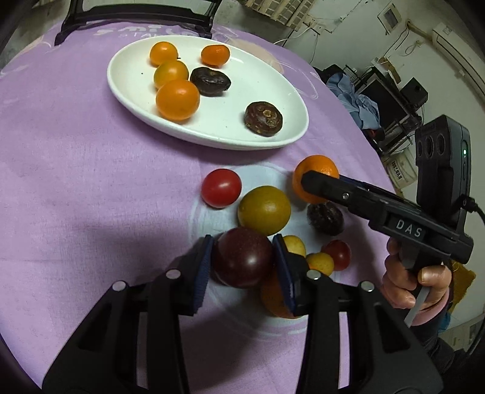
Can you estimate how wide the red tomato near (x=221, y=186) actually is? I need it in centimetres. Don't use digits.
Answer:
Three centimetres.
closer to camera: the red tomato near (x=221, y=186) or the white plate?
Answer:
The red tomato.
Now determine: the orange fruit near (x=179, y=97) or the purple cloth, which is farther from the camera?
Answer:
The orange fruit.
